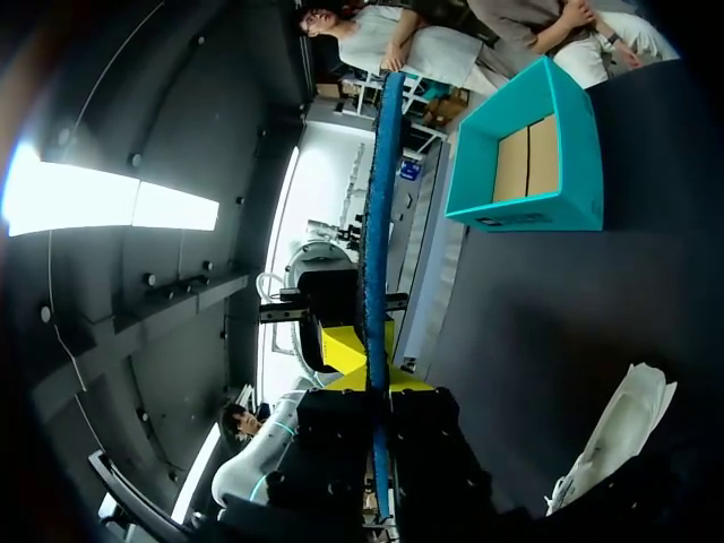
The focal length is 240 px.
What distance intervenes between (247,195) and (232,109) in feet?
6.36

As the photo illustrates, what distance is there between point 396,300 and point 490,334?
0.41 metres

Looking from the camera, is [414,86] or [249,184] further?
[249,184]

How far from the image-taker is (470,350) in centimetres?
58.6

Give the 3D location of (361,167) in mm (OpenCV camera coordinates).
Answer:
(-365, -2161, 4289)

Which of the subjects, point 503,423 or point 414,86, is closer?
point 503,423

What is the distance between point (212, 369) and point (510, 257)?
5325mm

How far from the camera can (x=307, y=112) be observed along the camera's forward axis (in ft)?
13.10

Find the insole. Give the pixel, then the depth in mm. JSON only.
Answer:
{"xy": [379, 215], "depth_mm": 72}

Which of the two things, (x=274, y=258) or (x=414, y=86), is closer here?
(x=414, y=86)

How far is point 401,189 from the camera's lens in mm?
1852

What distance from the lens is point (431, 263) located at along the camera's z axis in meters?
1.12

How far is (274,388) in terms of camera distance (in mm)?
4806

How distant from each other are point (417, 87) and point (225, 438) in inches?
285.36

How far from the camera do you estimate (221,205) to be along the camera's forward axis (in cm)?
332.6

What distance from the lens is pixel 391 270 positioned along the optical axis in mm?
1636

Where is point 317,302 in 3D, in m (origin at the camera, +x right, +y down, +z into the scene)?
(-0.053, 0.020, 0.196)

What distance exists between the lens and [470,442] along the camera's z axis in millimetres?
455
